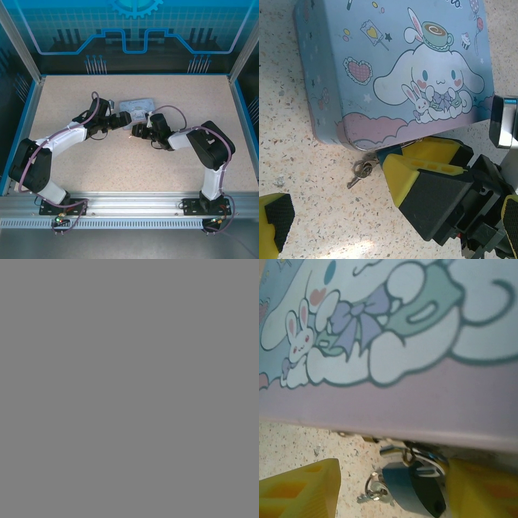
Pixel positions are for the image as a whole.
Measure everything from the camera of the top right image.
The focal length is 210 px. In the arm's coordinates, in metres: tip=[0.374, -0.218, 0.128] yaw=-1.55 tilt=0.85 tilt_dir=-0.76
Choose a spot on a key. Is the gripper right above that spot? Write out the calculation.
Key: at (361, 171)
Where the gripper would land: (313, 175)
Gap right in the image ≈ 0.046 m
Gap up in the image ≈ 0.001 m
Image right, in the arm's axes = (cos(yaw), sin(yaw)) = (cos(-1.55), sin(-1.55)) = (0.021, -1.000)
Image up, in the arm's axes = (-sin(yaw), cos(yaw)) = (1.000, 0.021)
Move = gap right × image right + gap up × image up = 0.046 × (0.021, -1.000) + 0.001 × (1.000, 0.021) = (0.002, -0.046) m
New position = tip + move = (0.374, -0.218) + (0.002, -0.046) = (0.376, -0.264) m
Distance to move = √(0.002² + (-0.046)²) = 0.046 m
Lined up (within 0.02 m)? 0.046 ≥ 0.02, so no
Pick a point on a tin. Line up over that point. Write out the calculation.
Tin: at (382, 50)
Where the gripper would land: (313, 175)
Gap right in the image ≈ 0.022 m
Gap up in the image ≈ 0.093 m
Image right, in the arm's axes = (cos(yaw), sin(yaw)) = (cos(-1.55), sin(-1.55)) = (0.021, -1.000)
Image up, in the arm's axes = (-sin(yaw), cos(yaw)) = (1.000, 0.021)
Move = gap right × image right + gap up × image up = 0.022 × (0.021, -1.000) + 0.093 × (1.000, 0.021) = (0.093, -0.020) m
New position = tip + move = (0.374, -0.218) + (0.093, -0.020) = (0.467, -0.238) m
Distance to move = √(0.093² + (-0.020)²) = 0.095 m
Lined up already (within 0.02 m)? 0.095 ≥ 0.02, so no
